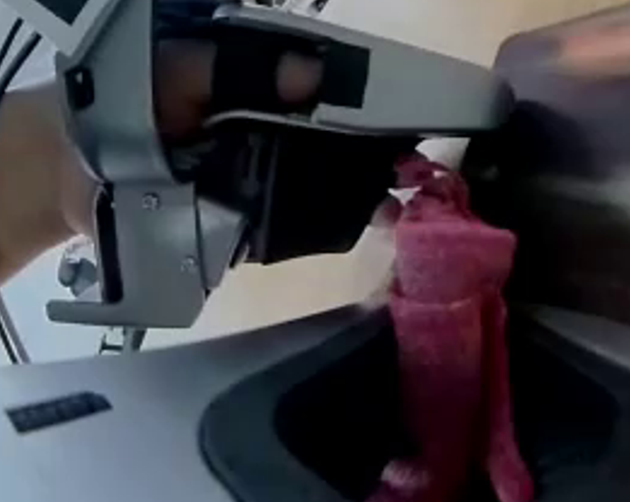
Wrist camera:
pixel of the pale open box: pale open box not found
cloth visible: yes
